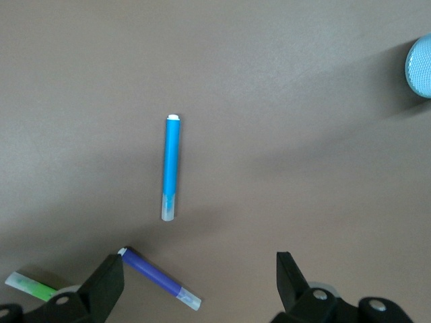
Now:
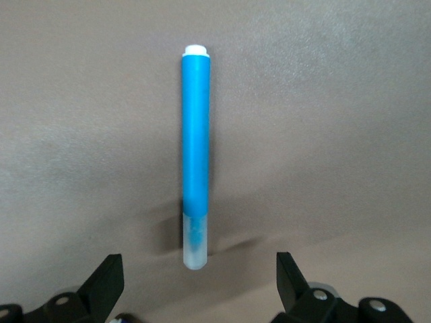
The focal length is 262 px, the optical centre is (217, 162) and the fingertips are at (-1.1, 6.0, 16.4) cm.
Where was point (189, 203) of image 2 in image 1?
[166, 187]
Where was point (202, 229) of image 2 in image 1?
[172, 200]
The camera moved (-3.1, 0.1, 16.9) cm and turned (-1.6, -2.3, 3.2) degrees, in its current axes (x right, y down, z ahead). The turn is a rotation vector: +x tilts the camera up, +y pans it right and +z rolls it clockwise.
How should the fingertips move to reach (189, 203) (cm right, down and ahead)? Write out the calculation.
Match in image 1: (166, 187)
Lens distortion: small
Without the rotation = (166, 187) rotated by (1.6, 2.3, -3.2) degrees = (178, 182)
Parallax in y = 182 − 203 = -21 px
Pixels from centre = 182 − 162 = 20 px
Depth = (focal length × move down − pixels from centre × move ahead) / parallax = (262 × 0.1 − 20 × 16.9) / (-21) = (26.2 − 338) / (-21) = -311.8 / (-21) = 14.8 cm
Right of the camera = (x − centre x) × depth / focal length = (189 − 217) × 14.8 / 262 = -1.6 cm
Down from the camera = (y − centre y) × depth / focal length = (203 − 162) × 14.8 / 262 = 2.3 cm
Offset = (right, down, depth) − fingertips = (-1.6, 2.3, 14.8) − (-1.1, 6.0, 16.4) = (-0.5, -3.7, -1.6) cm
If I closed now, would that point be between the fingertips? no
